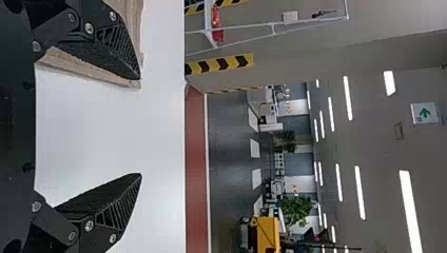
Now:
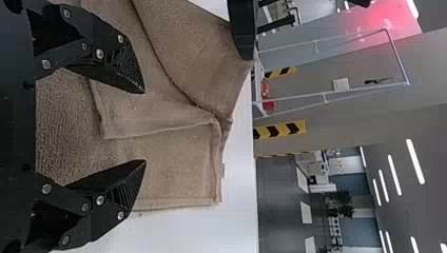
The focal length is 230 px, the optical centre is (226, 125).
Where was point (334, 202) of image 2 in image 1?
[281, 141]
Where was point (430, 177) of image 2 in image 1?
[358, 114]
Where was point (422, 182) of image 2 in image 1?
[350, 119]
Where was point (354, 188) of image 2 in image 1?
[299, 128]
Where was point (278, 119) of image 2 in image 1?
[228, 51]
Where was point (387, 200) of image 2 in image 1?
[323, 137]
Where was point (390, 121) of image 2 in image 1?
[329, 56]
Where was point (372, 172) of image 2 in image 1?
[314, 113]
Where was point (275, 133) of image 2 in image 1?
[225, 65]
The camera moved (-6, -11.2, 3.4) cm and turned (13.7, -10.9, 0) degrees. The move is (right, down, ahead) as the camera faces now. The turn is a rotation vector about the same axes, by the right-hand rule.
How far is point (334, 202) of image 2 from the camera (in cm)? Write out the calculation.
In image 1: (281, 141)
Lens distortion: small
Corrected for the turn = (281, 141) rotated by (-13.7, 10.9, 0) degrees = (334, 202)
Disparity in x = 334 − 334 = 0 px, too small to triangulate
Depth ≈ 1336.5 cm
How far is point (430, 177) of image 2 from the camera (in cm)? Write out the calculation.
In image 1: (358, 114)
Lens distortion: small
Corrected for the turn = (358, 114) rotated by (-13.7, 10.9, 0) degrees = (428, 172)
Disparity in y = 172 − 177 = -5 px, too small to triangulate
Depth ≈ 456.2 cm
